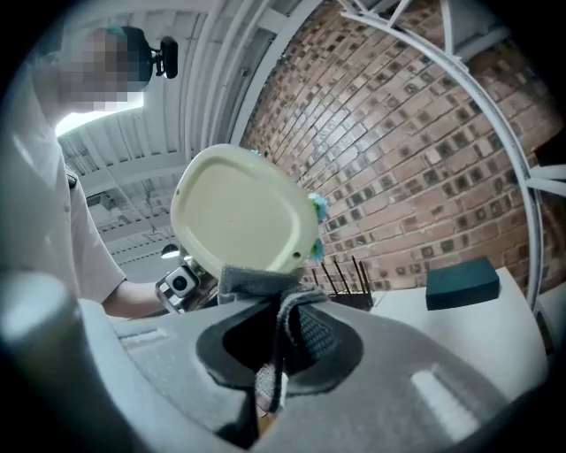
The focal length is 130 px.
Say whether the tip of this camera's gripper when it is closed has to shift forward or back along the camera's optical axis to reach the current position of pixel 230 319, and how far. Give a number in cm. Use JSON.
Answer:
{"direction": "back", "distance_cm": 4.6}

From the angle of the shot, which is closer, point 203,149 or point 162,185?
point 203,149

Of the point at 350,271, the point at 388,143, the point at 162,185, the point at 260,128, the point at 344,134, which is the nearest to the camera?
the point at 388,143

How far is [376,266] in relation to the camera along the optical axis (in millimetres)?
529

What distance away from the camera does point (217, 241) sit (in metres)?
0.096

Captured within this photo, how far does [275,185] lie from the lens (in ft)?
0.274

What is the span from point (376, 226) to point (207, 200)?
60.4 centimetres

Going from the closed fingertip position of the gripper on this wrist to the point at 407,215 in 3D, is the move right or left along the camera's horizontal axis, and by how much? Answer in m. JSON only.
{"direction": "right", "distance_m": 0.462}

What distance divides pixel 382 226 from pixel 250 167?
582 millimetres

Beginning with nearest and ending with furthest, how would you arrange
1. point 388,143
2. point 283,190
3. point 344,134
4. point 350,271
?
point 283,190, point 388,143, point 344,134, point 350,271

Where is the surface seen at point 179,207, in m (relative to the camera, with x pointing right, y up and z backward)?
(-0.086, 0.017, -0.093)

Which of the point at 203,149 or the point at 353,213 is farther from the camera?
the point at 203,149

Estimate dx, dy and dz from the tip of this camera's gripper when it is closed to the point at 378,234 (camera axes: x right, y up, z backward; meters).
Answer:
(0.409, 0.022, -0.391)

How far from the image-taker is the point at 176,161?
4.817ft

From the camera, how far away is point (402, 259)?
42.8 cm

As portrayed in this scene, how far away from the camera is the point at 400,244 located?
430 millimetres

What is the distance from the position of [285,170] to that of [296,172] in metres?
0.114

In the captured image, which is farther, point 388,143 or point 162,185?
point 162,185

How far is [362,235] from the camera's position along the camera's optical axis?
0.561 meters

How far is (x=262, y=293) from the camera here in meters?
0.094

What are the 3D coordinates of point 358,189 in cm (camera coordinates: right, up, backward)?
(32.3, 16.4, -52.5)

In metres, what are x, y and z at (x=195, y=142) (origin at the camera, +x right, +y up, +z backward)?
(-1.286, 1.236, -1.550)

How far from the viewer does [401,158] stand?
1.169 feet

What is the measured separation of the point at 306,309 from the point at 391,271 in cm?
61.3

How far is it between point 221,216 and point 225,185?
23 mm

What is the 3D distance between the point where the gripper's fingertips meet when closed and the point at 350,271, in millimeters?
676

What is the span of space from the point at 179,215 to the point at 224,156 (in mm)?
61
